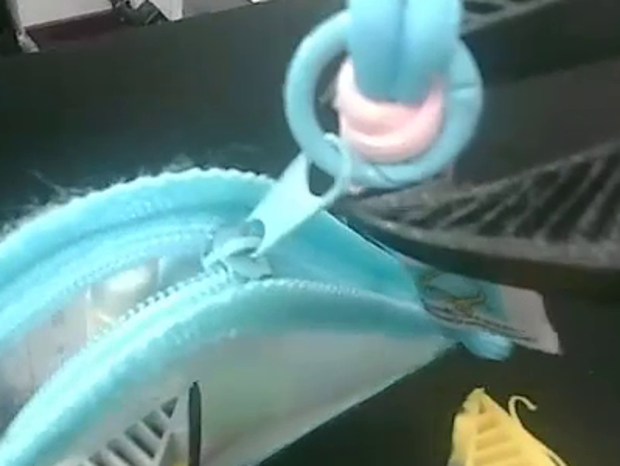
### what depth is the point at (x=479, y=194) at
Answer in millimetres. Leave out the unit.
109

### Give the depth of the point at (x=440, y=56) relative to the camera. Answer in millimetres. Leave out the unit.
100

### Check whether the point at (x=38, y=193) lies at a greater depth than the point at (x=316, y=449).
yes

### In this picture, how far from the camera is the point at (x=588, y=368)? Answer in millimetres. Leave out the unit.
378

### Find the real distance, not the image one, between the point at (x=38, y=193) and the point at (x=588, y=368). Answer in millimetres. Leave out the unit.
343

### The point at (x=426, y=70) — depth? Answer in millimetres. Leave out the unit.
101

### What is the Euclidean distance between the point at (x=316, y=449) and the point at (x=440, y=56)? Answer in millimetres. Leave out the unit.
261

